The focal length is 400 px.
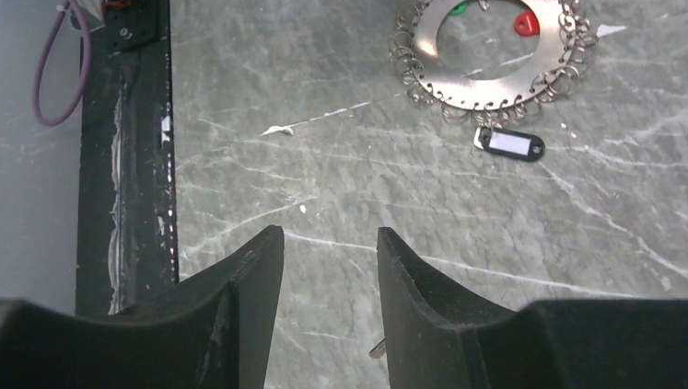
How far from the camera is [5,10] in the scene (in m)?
0.562

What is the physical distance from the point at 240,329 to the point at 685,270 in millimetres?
317

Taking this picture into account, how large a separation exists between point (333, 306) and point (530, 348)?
0.311m

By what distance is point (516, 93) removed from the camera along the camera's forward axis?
1.084 feet

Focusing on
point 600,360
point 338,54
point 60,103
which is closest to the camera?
point 600,360

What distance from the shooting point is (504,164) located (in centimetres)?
32.3

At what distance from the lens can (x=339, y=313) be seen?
0.331 metres

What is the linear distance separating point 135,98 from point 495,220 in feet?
1.320

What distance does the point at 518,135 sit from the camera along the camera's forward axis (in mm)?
322

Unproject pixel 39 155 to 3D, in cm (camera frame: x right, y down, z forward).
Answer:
(-36.4, -4.6, 47.0)

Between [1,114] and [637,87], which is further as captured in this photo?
[1,114]

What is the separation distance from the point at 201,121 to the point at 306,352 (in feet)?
0.838

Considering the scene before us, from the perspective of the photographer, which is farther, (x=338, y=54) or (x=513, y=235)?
(x=338, y=54)

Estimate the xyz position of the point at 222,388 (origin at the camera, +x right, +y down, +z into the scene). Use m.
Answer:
(-0.024, 0.038, 0.078)

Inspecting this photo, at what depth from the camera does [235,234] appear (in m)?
0.376

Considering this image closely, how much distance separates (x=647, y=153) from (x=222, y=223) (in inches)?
14.13

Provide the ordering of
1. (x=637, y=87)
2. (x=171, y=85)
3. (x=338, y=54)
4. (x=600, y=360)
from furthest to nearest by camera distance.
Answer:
(x=171, y=85) → (x=338, y=54) → (x=637, y=87) → (x=600, y=360)

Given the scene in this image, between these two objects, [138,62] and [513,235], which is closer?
[513,235]

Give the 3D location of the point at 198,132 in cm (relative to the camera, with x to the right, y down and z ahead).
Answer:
(-15.3, -6.5, 41.7)

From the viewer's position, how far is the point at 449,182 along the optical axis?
33.2 centimetres

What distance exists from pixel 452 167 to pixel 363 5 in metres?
0.194

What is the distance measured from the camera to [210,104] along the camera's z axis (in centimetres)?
42.2

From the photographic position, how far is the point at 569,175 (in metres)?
0.308
